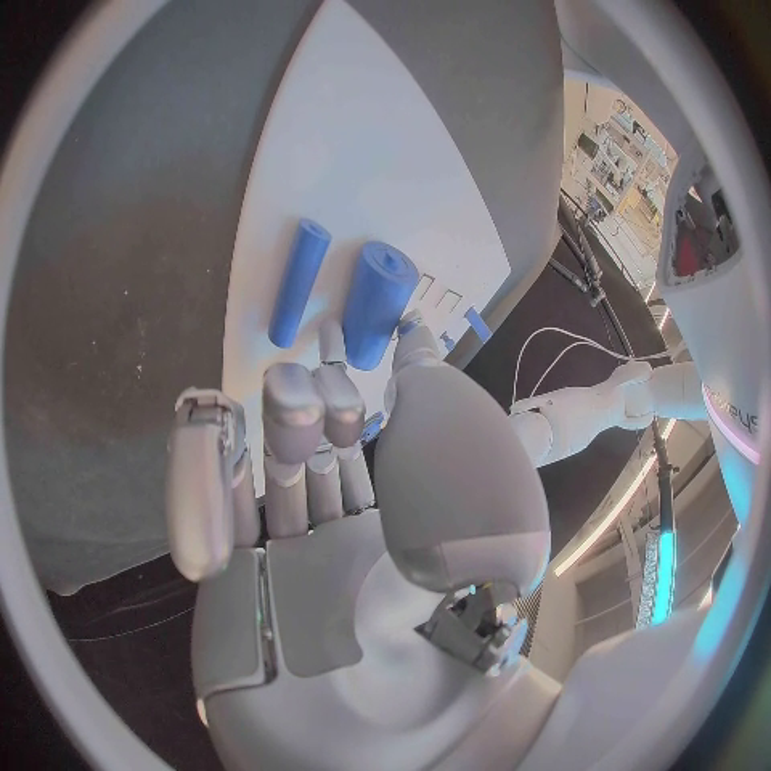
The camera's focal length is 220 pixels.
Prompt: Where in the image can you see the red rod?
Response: Not visible

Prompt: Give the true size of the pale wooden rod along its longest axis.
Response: Not in view

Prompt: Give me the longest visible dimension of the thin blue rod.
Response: 1.9 in

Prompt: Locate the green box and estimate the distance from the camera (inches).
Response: Green box not visible

